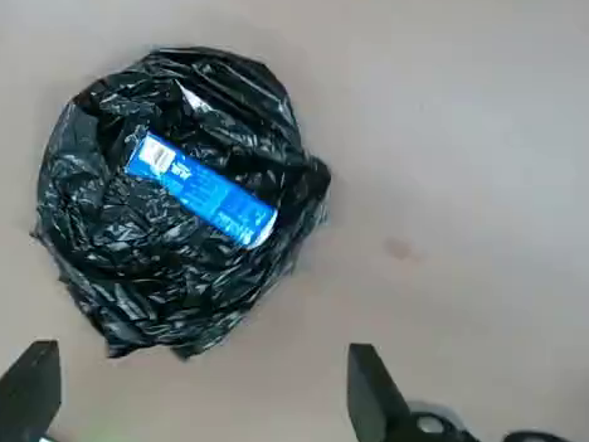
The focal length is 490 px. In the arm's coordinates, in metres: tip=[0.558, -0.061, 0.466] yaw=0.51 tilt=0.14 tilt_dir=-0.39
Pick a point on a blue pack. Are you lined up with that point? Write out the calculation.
Blue pack: pixel (214, 198)
Where the gripper would land: (199, 146)
Error right in the image ≈ 0.015 m
Error up in the image ≈ -0.052 m
Image right, in the arm's axes = (cos(yaw), sin(yaw)) = (cos(0.51), sin(0.51)) = (0.873, 0.488)
Image up, in the arm's axes = (-sin(yaw), cos(yaw)) = (-0.488, 0.873)
Move = error right · image right + error up · image up = 0.015 · (0.873, 0.488) + (-0.052) · (-0.488, 0.873) = (0.038, -0.038) m
Target = tip + move = (0.558, -0.061) + (0.038, -0.038) = (0.596, -0.099) m
Distance to move = √(0.038² + (-0.038)²) = 0.054 m
Lined up (within 0.02 m)? 0.054 ≥ 0.02, so no
